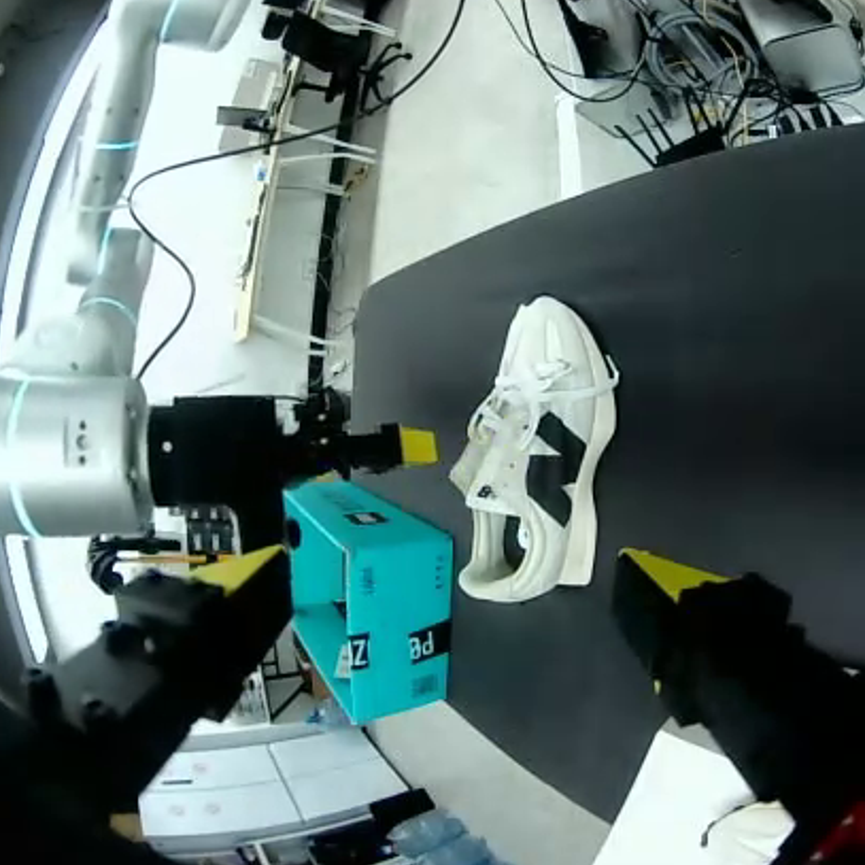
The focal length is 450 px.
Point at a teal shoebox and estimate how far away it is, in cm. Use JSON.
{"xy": [366, 564], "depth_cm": 51.9}
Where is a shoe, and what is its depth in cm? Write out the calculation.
Pixel: (560, 358)
Endpoints: (471, 441), (597, 461)
Apparent size = sqrt((597 - 471)**2 + (461 - 441)**2) = 128 px
Real size ~ 11.7 cm
Distance = focal length * real size / apparent size = 450 * 11.7 / 128 = 41.1 cm
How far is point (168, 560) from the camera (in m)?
2.238
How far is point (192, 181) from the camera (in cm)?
273.7
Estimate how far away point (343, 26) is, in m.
2.757
